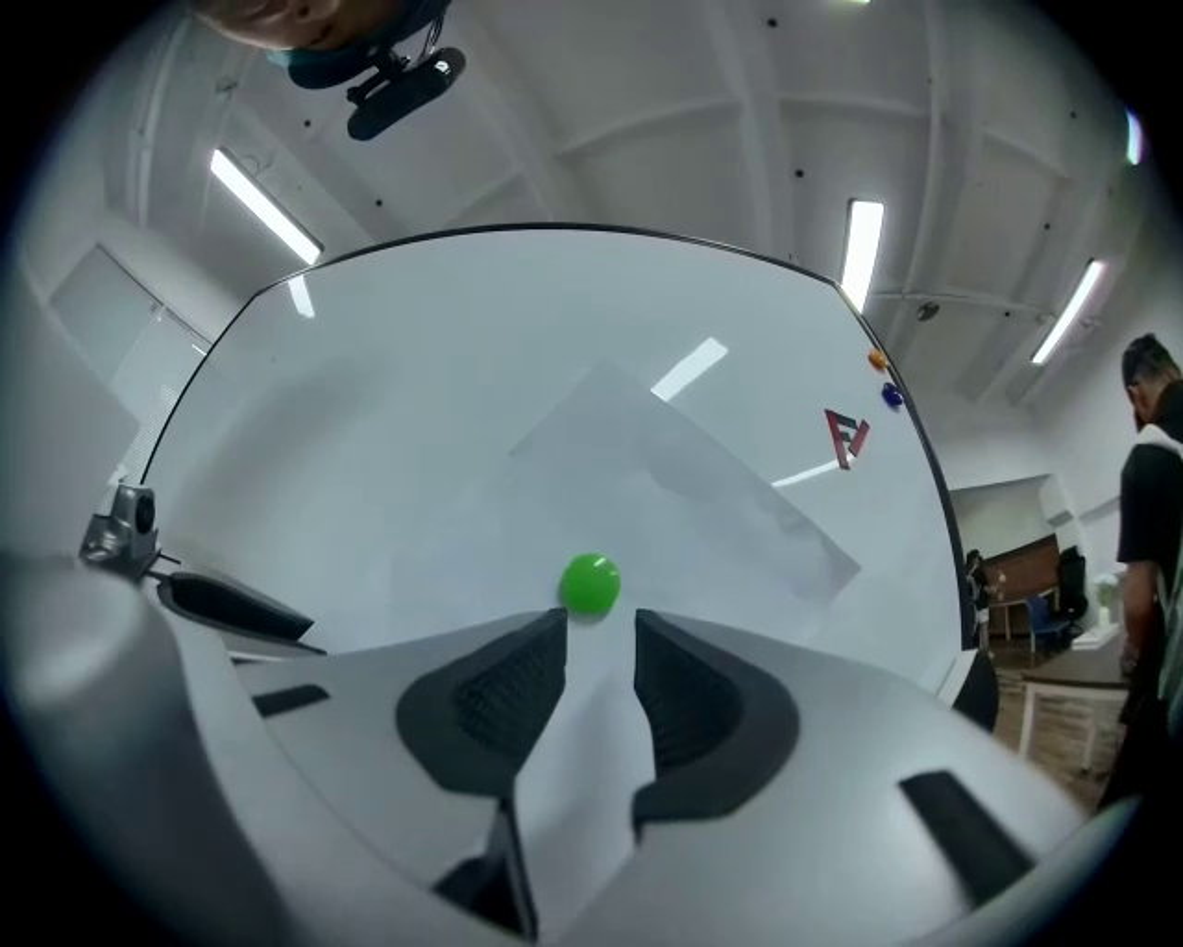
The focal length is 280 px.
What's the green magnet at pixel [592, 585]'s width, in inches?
about 1 in
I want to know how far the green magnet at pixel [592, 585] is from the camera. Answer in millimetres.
about 137 mm
